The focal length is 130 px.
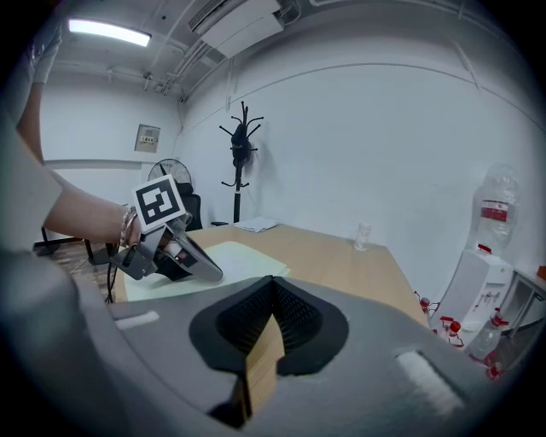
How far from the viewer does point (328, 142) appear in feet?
2.53

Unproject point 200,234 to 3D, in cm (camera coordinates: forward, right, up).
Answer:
(64.2, -39.1, -10.7)

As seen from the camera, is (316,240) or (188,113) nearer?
(316,240)

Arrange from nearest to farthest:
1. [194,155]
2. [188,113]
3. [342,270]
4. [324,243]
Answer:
[342,270], [324,243], [194,155], [188,113]

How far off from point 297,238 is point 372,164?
2.126 feet

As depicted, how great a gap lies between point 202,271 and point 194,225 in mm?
1328

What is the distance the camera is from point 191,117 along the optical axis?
1.91m

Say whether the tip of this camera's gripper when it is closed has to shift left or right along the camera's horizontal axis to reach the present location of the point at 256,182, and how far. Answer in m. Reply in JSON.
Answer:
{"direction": "left", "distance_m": 0.137}

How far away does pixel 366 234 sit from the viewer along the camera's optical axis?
21.76 inches

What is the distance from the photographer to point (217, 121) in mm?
1441

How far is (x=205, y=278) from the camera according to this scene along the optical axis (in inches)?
7.33

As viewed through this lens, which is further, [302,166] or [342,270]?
[302,166]

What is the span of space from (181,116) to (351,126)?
3326 millimetres

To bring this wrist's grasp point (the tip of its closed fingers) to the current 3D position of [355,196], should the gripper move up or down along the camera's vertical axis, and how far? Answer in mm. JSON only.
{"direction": "up", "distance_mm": 164}

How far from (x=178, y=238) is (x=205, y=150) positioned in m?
1.93

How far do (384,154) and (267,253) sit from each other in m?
0.88

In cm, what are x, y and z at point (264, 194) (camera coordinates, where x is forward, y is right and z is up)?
(110.4, -6.4, 17.7)

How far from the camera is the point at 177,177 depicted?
69.08 inches

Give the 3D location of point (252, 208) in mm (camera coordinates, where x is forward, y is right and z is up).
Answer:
(1196, -181, 55)

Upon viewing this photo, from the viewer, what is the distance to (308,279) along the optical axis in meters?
0.35

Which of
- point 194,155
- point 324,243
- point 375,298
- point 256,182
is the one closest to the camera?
point 375,298

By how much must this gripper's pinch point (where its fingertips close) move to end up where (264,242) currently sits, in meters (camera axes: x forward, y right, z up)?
(0.513, -0.033, -0.085)

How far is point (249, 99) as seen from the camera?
110.9 centimetres

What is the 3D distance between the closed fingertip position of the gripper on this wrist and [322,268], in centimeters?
38.8

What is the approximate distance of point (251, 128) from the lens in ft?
3.65

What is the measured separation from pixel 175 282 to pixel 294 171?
0.94 meters

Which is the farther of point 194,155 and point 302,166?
point 194,155
